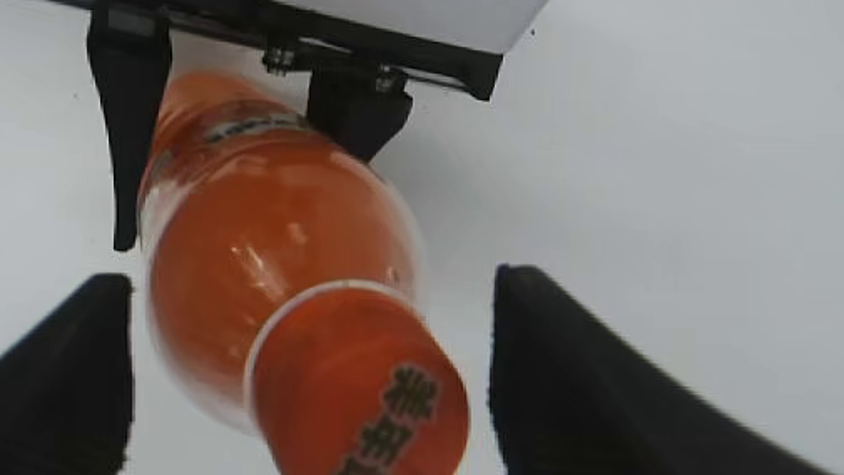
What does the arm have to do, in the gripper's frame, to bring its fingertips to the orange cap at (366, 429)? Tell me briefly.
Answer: Estimate: 0.6cm to the right, 0.8cm down and 1.1cm back.
